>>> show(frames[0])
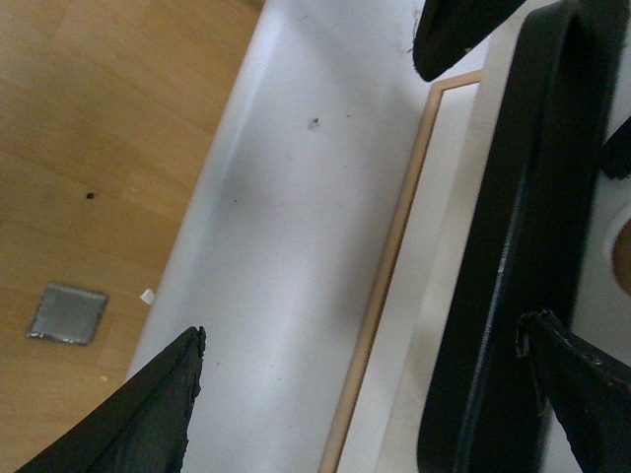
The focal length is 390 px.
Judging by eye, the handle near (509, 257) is 0.105 m from the camera.
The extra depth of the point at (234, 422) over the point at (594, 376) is 0.173 m.
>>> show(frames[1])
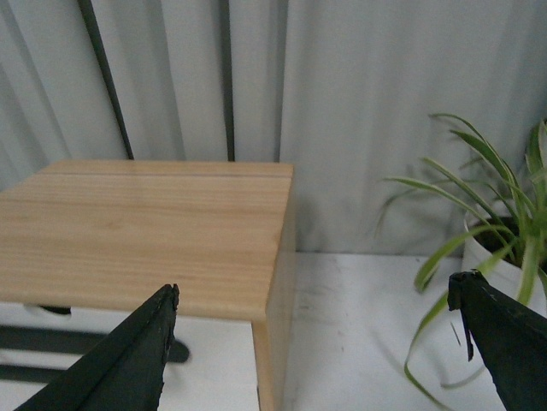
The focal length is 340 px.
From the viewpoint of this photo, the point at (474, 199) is 0.475 m away.
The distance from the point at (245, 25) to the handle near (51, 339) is 0.381 m.
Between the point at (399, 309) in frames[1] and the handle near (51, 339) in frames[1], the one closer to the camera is the handle near (51, 339) in frames[1].
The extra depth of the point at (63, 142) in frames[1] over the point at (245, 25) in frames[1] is 0.141 m.
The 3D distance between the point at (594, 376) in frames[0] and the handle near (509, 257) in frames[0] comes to 0.036 m.
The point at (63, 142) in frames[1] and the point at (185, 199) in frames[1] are 0.304 m apart.
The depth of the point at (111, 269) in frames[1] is 0.280 m.
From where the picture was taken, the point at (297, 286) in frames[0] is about 0.277 m away.
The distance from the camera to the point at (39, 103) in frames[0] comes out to 0.781 m.
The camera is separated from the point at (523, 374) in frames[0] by 0.108 m.
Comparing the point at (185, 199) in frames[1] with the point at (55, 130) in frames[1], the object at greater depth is the point at (55, 130) in frames[1].
